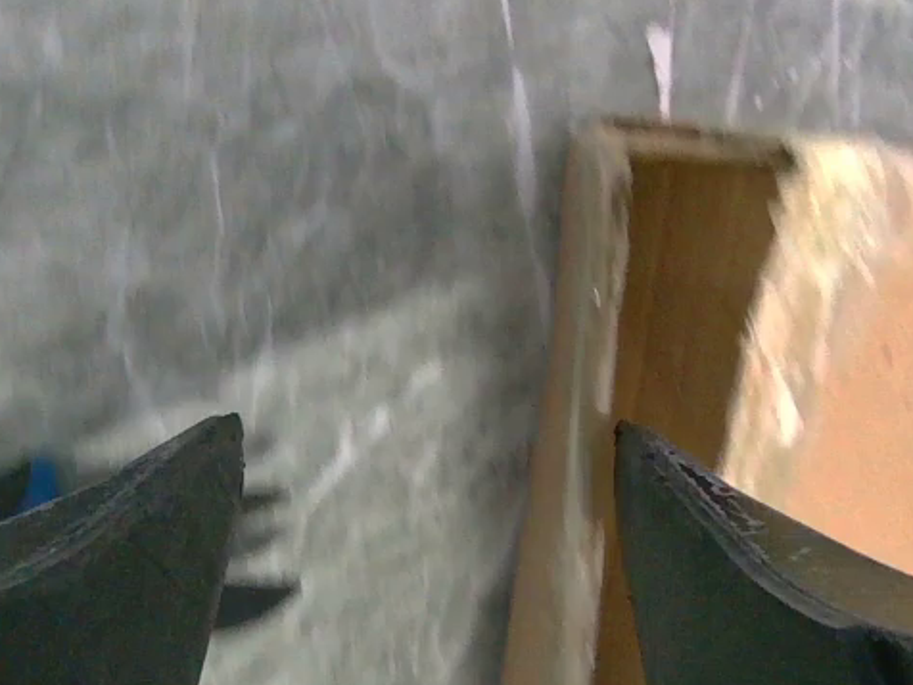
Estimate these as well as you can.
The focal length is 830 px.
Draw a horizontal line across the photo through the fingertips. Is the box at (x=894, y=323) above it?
yes

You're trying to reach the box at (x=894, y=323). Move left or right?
right

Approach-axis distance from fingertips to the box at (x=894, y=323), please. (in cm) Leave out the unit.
3.0

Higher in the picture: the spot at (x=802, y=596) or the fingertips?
the fingertips

